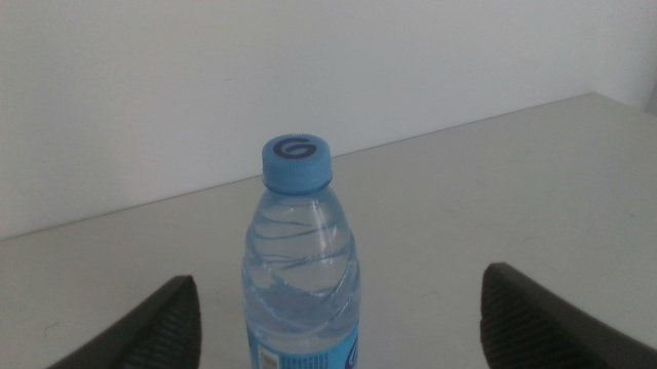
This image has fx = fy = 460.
**Question:** Tell me the sideways distance I'd have to cover to line up with the blue cap located at x=298, y=174. Use cm.
**Answer:** left: 1.8

**Question:** What forward distance along the gripper's pointing direction separates the fingertips from the bottle located at x=300, y=262, in cm? Just the number.
**Answer:** 9.8

**Question:** Follow the gripper's pointing line: does it get within 3 cm of the bottle located at x=300, y=262?
**Answer:** No

**Question:** What distance along the pointing axis separates the jaws from the blue cap located at x=298, y=174, in cm? Just the number.
**Answer:** 9.9

